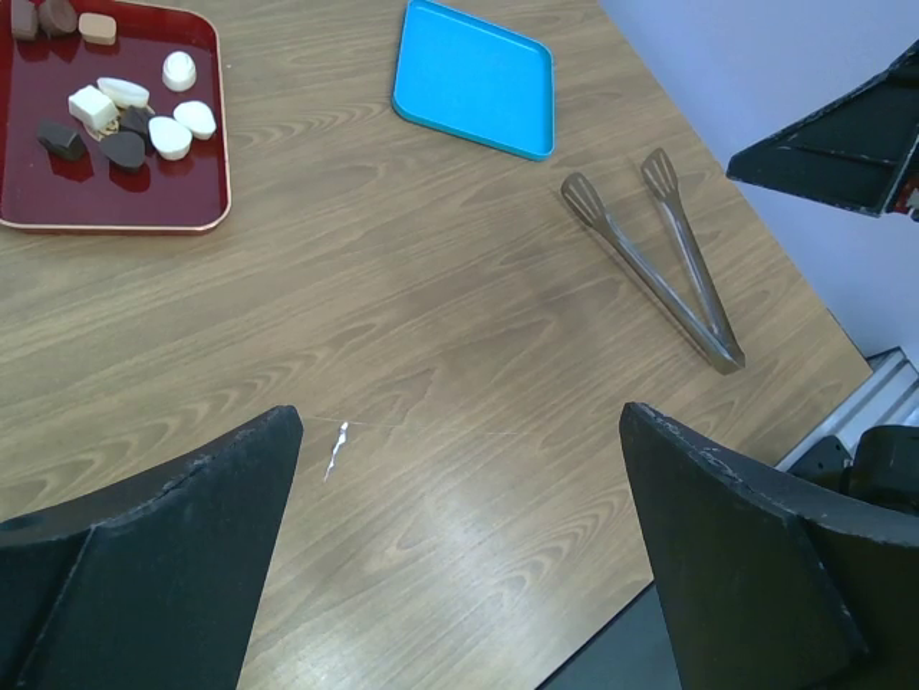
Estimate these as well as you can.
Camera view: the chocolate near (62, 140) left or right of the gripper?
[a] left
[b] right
a
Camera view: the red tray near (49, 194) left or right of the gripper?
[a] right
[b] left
b
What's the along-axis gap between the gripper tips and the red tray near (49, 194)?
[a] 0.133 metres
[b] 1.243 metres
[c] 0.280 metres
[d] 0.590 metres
c
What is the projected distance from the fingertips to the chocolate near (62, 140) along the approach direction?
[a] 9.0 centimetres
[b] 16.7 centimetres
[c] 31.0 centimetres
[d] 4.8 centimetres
c
